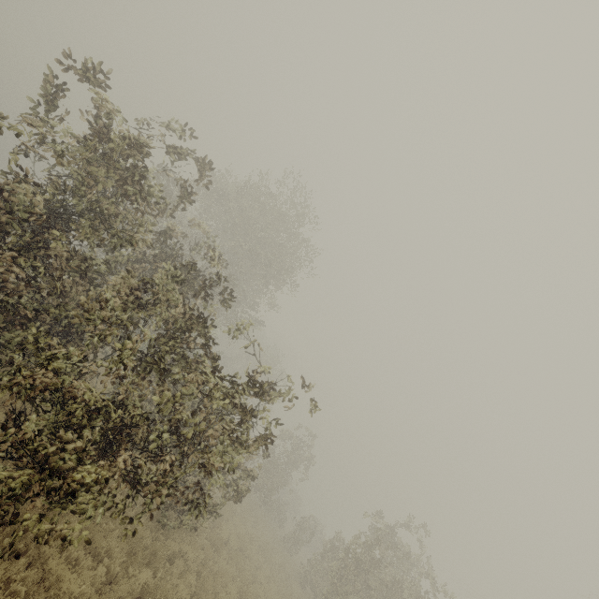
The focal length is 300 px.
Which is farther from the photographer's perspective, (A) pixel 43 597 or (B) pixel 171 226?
(B) pixel 171 226

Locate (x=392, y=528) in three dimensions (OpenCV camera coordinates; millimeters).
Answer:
(5456, 13407, 17547)

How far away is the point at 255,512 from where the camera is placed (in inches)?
951

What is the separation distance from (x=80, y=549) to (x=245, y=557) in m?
11.8

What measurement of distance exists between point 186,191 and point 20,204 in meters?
3.33

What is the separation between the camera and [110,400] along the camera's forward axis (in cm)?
582

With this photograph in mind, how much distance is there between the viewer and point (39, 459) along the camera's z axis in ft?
15.2

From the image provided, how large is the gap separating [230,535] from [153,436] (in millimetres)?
14147

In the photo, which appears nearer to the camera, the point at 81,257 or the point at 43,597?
the point at 43,597

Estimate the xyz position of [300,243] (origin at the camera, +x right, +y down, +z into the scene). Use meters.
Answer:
(0.10, -3.97, 21.38)

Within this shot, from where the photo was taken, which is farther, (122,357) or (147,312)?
(147,312)

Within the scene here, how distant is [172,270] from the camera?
6.31 meters

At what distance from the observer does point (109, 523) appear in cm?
793

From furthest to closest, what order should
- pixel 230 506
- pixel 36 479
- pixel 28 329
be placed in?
pixel 230 506, pixel 28 329, pixel 36 479

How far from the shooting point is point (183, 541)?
1068cm

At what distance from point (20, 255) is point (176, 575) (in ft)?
31.5

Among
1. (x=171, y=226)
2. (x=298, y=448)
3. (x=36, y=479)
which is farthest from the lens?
(x=298, y=448)

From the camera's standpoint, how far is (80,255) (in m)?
7.05

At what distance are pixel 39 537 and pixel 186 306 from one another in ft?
13.5

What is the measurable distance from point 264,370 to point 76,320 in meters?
3.89

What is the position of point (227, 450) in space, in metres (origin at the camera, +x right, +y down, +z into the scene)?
(-1.34, 2.83, 5.61)

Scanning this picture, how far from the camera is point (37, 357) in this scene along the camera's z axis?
5.38 metres

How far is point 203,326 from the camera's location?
20.7 ft
